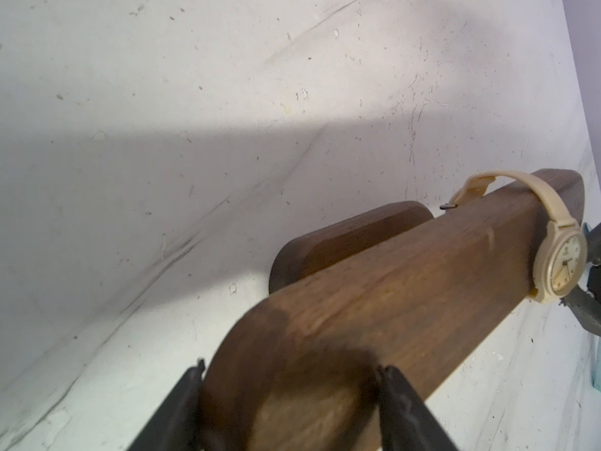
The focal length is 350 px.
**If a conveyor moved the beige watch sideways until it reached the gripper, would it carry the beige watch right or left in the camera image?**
left

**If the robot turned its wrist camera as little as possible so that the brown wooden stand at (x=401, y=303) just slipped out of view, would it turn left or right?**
left

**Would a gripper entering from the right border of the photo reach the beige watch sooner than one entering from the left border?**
yes

